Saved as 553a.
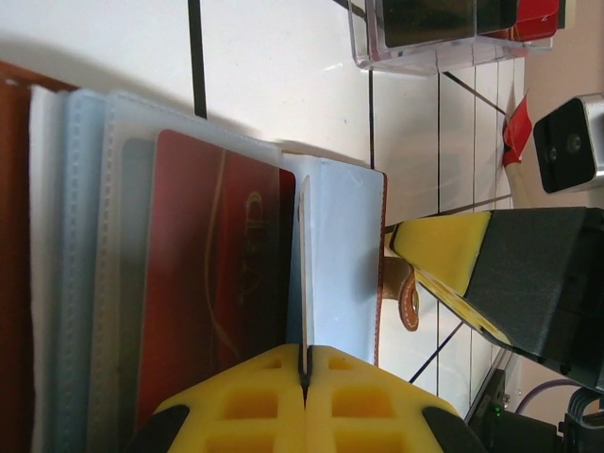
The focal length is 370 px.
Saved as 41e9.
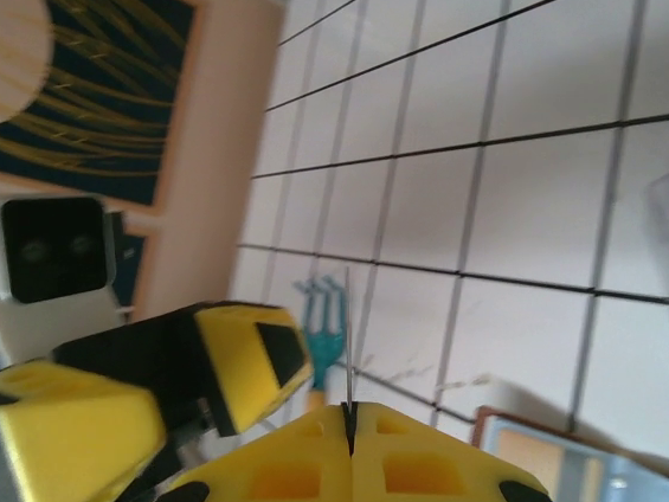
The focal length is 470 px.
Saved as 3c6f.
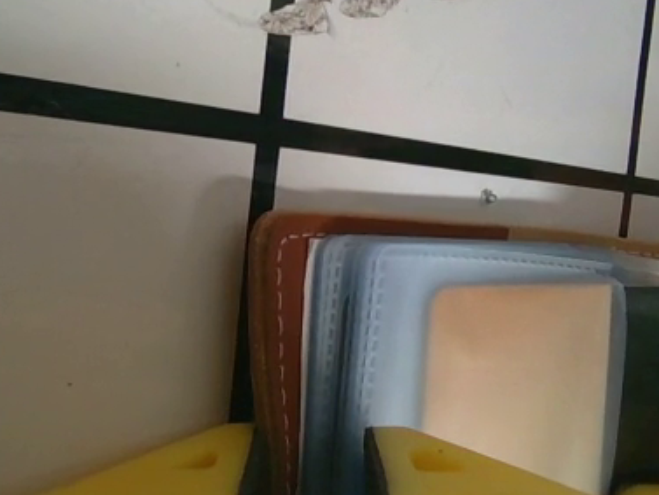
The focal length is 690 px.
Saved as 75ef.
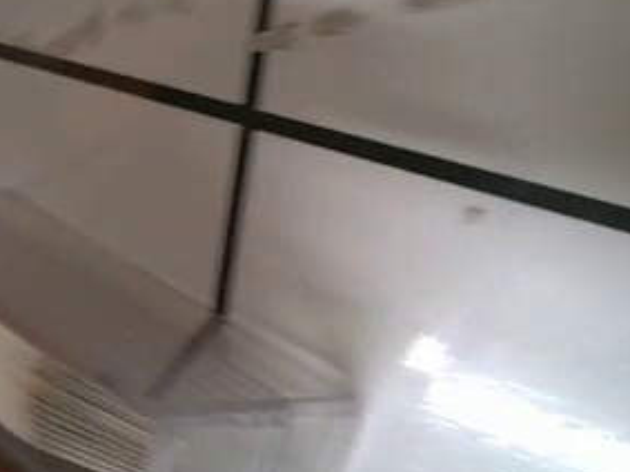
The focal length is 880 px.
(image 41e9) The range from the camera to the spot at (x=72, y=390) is 13.0 centimeters.
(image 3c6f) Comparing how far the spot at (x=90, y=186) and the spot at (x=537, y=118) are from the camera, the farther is the spot at (x=537, y=118).
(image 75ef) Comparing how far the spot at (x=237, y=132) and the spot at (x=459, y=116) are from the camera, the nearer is the spot at (x=459, y=116).
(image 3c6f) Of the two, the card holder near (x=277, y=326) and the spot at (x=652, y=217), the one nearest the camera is the card holder near (x=277, y=326).
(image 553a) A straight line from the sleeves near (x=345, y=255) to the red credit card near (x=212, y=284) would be 7.1 centimeters long.
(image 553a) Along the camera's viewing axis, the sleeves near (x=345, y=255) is 14.4 centimeters out.
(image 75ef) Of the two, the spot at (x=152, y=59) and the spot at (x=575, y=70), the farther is the spot at (x=152, y=59).
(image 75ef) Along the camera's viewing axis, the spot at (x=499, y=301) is 15.4 centimeters out.
